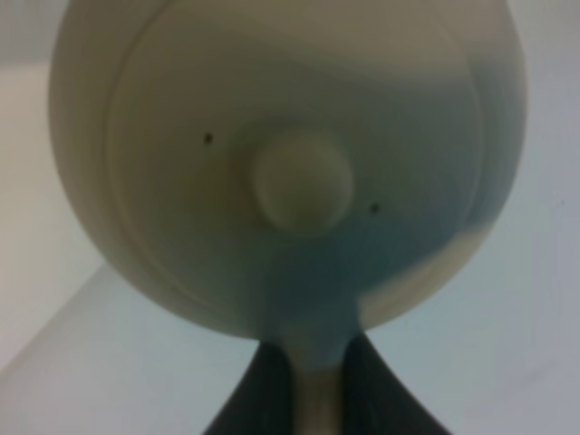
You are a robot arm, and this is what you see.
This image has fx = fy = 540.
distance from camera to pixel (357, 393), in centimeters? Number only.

9.2

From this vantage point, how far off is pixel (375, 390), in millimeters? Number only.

91

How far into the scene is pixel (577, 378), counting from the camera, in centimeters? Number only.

25.0

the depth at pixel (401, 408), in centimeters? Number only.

8.6

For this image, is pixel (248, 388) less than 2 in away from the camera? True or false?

false

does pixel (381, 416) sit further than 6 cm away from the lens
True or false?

true

